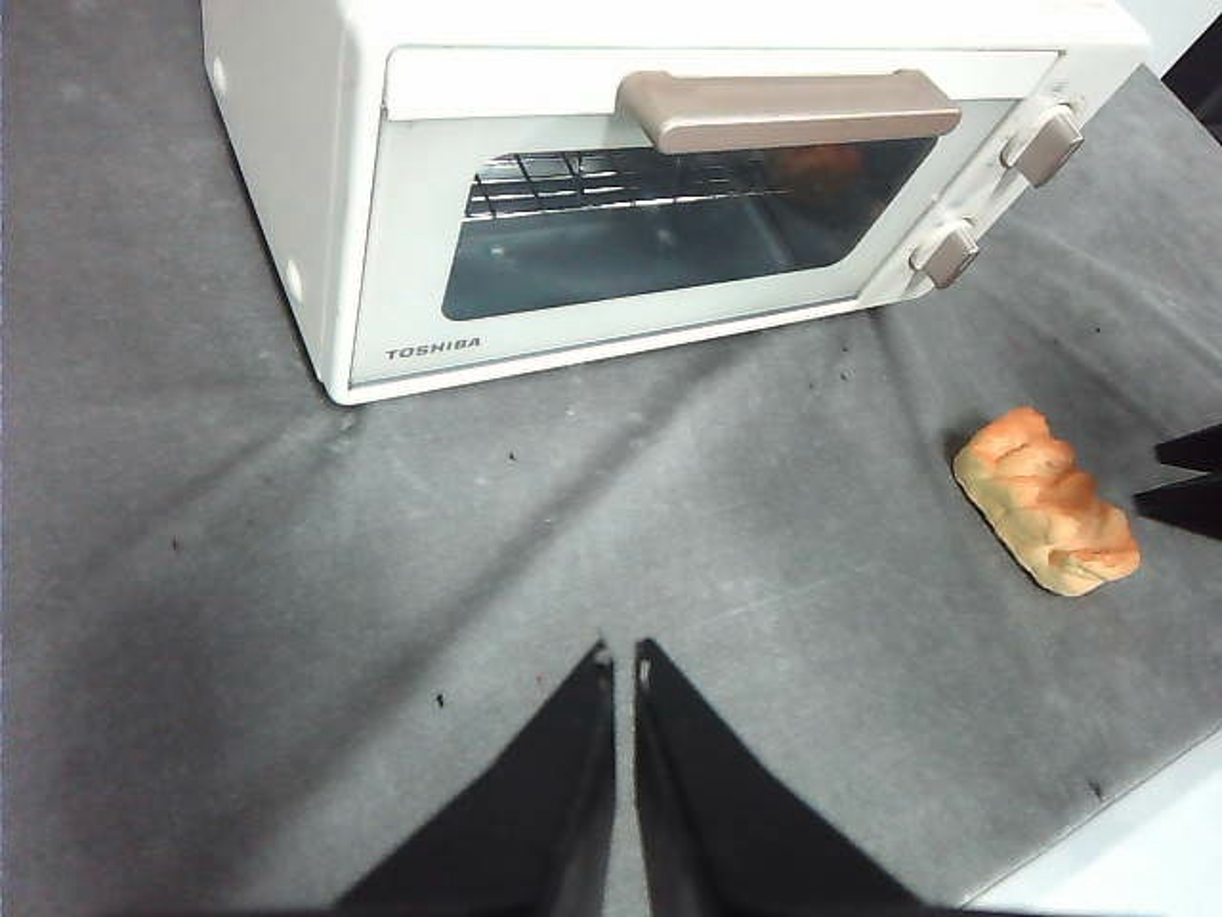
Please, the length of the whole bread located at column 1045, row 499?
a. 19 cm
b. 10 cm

b

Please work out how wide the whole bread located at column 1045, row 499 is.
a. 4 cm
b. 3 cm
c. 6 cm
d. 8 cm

c

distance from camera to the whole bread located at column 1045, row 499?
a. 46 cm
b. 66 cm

a

